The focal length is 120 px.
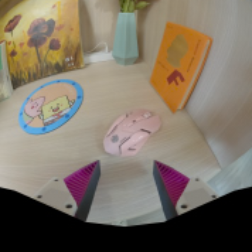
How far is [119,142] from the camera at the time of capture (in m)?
0.20

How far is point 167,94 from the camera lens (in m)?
0.28

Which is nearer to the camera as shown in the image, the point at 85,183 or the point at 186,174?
the point at 85,183

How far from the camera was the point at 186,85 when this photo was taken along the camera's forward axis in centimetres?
21.7

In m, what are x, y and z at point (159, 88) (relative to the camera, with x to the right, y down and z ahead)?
(0.088, -0.097, 0.306)

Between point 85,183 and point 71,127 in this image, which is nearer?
point 85,183

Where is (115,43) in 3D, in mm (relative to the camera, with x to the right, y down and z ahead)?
(-35, -275, 346)

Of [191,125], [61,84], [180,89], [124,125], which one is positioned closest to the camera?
[124,125]

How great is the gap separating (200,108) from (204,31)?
16.9 cm

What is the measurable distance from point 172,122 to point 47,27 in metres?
0.48

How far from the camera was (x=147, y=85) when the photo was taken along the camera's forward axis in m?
0.34

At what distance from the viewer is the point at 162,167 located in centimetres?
13.4

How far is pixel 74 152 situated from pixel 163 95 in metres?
0.24

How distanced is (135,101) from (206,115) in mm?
172

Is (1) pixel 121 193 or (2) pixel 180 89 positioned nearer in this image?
(1) pixel 121 193

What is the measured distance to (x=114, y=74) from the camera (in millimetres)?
375

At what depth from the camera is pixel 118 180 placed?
0.19 metres

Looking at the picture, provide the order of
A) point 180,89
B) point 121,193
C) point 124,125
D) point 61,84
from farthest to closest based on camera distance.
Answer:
point 61,84, point 180,89, point 124,125, point 121,193

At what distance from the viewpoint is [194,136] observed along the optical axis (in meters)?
0.24

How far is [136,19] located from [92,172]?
55.2 centimetres

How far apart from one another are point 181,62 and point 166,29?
0.333ft

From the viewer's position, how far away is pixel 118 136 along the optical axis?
7.90 inches

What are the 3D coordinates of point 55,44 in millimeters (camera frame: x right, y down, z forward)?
(-239, -268, 299)
